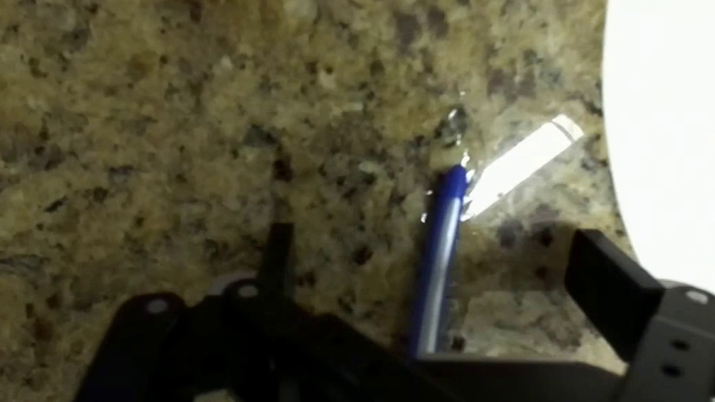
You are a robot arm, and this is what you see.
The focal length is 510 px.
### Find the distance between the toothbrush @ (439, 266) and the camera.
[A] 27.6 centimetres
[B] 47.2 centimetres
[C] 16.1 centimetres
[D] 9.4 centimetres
C

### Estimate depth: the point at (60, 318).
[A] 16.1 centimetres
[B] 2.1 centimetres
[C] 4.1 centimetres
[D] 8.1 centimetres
A

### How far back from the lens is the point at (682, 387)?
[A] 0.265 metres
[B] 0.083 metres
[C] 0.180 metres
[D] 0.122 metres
B

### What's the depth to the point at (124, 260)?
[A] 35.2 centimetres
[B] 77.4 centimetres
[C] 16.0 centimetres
C

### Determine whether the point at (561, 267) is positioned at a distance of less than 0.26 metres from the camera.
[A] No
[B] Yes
B

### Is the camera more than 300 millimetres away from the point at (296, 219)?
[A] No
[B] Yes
A

